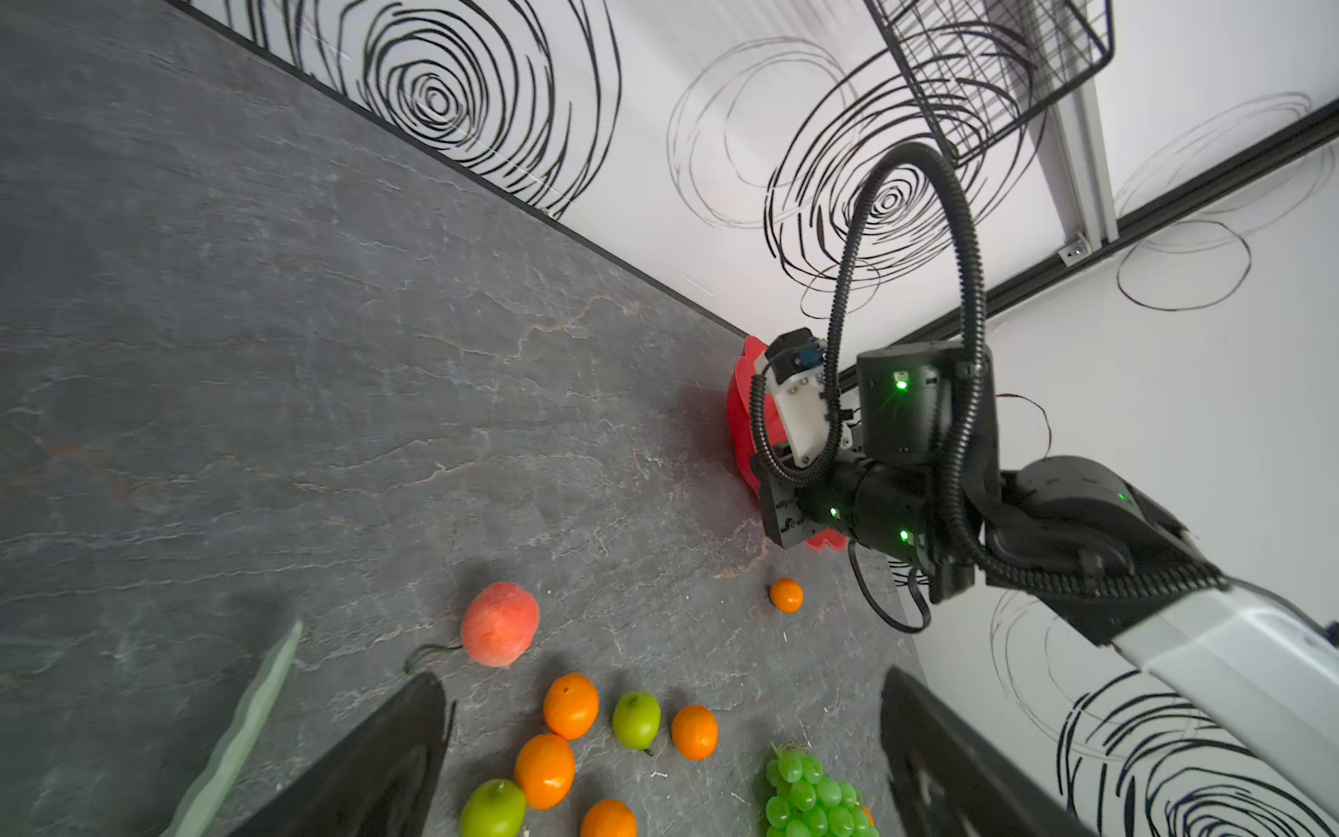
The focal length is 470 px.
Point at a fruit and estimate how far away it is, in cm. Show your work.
Location: (574, 699)
Edges: (547, 692), (595, 720)
Size in the image = sqrt((595 - 547)^2 + (720 - 692)^2) = 56 px
True size: about 3.2 cm
Depth = focal length * true size / size in the image = 470 * 3.2 / 56 = 26.9 cm
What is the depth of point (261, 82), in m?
0.322
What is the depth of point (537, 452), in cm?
36.1
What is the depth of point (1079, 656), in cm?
61.4
